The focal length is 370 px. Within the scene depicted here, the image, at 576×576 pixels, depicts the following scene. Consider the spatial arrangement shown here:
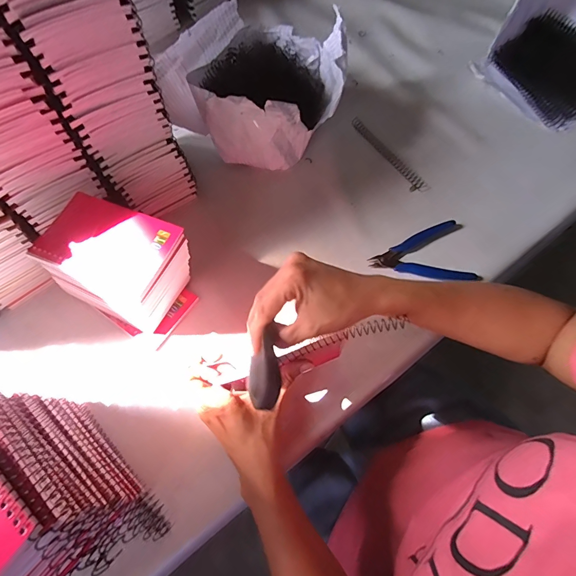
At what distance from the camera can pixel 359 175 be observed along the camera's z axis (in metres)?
0.515

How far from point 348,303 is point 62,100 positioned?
1.027ft

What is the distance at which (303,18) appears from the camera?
687 mm

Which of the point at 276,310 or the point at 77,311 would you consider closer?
the point at 276,310

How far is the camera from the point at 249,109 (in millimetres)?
448

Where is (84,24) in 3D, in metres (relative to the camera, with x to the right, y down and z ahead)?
(-0.166, -0.214, 0.297)

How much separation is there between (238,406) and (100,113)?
31.1 cm

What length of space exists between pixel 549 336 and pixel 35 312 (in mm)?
556

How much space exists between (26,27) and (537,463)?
49.7cm

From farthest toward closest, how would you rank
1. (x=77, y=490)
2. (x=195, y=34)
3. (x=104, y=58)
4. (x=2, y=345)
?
(x=195, y=34), (x=2, y=345), (x=104, y=58), (x=77, y=490)

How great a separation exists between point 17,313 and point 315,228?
38.5 cm

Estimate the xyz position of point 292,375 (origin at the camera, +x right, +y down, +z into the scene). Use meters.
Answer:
(0.004, 0.080, 0.334)

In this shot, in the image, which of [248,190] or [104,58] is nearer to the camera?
[104,58]

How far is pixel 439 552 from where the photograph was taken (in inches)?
10.57

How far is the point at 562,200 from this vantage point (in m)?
0.495

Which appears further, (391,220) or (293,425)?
(391,220)

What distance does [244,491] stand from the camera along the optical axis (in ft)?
1.070

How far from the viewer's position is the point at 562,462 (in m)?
0.245

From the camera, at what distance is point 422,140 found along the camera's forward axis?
21.37 inches

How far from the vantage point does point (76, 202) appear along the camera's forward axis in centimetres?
38.3

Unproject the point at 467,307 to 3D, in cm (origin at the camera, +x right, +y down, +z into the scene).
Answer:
(15.9, 1.8, 32.4)

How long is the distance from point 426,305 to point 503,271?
0.228 meters

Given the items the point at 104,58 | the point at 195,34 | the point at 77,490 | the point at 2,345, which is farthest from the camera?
the point at 195,34
